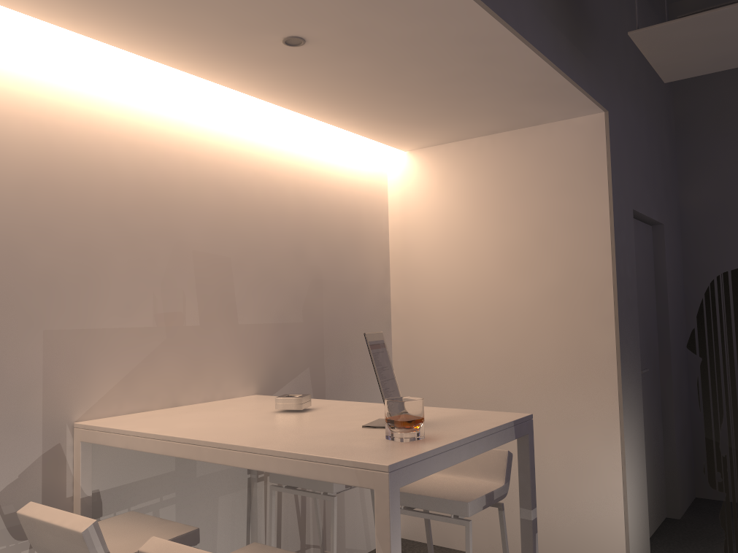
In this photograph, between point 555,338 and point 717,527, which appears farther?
point 717,527

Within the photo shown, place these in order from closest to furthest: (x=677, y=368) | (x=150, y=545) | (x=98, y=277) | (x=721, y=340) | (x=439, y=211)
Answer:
(x=150, y=545) → (x=721, y=340) → (x=98, y=277) → (x=439, y=211) → (x=677, y=368)

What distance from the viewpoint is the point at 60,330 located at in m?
2.53

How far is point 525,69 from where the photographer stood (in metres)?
2.99

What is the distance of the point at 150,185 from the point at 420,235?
1.95 meters

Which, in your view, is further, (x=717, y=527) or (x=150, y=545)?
(x=717, y=527)

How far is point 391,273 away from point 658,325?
6.56 ft

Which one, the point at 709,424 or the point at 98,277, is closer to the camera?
the point at 709,424

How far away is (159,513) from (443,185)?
2573 millimetres

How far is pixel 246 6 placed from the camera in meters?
2.32

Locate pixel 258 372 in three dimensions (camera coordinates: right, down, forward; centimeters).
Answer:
(-58, 50, 339)

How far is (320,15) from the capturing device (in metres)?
2.41

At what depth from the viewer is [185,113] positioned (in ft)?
10.1

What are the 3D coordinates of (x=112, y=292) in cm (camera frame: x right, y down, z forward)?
(-108, 7, 273)

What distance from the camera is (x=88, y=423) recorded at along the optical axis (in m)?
2.53

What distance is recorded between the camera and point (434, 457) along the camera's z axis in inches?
73.9

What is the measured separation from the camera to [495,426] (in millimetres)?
2238

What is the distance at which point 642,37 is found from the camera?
267cm

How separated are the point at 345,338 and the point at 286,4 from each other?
2.18m

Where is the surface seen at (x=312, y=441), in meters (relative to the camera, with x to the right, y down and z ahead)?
(-0.18, 0.52, 2.04)

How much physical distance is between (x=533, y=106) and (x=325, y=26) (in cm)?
147

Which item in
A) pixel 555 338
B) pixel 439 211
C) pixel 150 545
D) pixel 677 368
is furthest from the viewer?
pixel 677 368

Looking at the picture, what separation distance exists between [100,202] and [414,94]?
5.25ft
